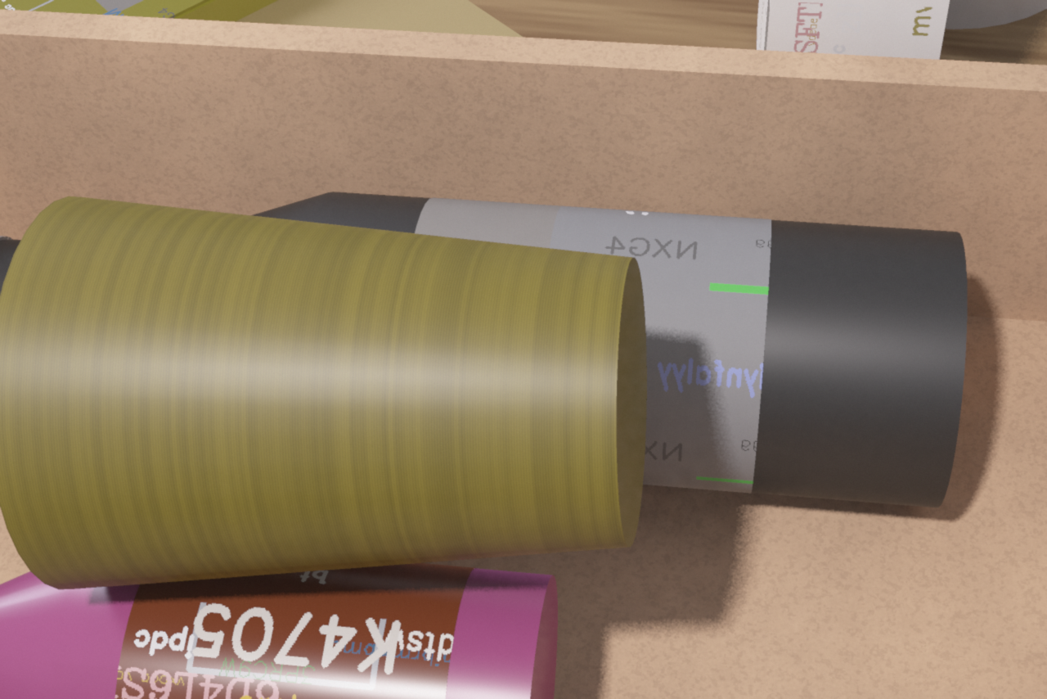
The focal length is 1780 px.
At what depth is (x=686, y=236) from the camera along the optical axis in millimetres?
375

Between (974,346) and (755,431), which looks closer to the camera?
(755,431)

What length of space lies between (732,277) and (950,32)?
187 millimetres

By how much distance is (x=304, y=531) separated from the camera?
293 mm

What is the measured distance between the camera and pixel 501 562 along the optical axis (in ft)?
1.291

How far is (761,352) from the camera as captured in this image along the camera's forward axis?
0.361 meters

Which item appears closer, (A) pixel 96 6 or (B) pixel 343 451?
(B) pixel 343 451

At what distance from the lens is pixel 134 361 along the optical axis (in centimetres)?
28.6

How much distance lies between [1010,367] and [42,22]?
242mm

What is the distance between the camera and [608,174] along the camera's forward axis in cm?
41.7

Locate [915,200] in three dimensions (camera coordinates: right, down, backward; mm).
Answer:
(91, -34, -410)

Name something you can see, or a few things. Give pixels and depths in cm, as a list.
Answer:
- cup (308, 397): 28.3 cm

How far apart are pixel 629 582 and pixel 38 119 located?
0.590 ft

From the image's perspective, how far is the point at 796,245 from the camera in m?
0.372

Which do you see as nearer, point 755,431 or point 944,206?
point 755,431

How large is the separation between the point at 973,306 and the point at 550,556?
0.125 meters

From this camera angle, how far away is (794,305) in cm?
36.2

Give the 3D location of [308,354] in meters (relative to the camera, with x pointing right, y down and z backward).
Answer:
(-0.034, 0.001, -0.284)
